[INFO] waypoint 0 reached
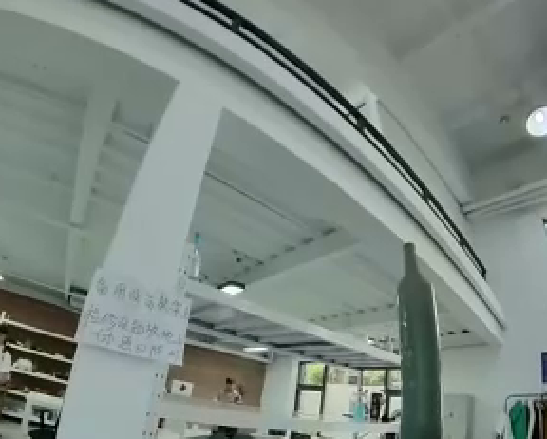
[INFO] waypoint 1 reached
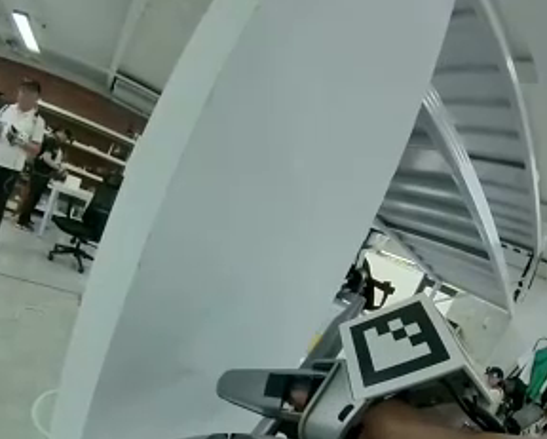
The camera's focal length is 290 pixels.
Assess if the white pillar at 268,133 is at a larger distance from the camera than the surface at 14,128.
no

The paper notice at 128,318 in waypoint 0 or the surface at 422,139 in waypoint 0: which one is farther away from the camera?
the surface at 422,139 in waypoint 0

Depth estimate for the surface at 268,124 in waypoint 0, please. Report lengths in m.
approximately 1.39 m

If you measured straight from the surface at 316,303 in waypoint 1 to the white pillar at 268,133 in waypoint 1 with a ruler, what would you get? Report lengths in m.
approximately 0.16 m

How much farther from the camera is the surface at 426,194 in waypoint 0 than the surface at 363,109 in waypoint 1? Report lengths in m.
3.05 m

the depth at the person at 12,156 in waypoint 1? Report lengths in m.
approximately 1.96 m

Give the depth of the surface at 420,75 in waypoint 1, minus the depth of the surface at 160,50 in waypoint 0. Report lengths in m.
-0.84 m

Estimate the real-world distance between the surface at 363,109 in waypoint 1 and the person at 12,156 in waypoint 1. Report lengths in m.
approximately 2.90 m

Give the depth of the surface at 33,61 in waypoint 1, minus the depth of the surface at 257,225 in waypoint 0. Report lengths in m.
1.15 m

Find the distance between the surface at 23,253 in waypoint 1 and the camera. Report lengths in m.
approximately 2.27 m

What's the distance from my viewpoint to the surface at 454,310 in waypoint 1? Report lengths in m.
approximately 4.20 m

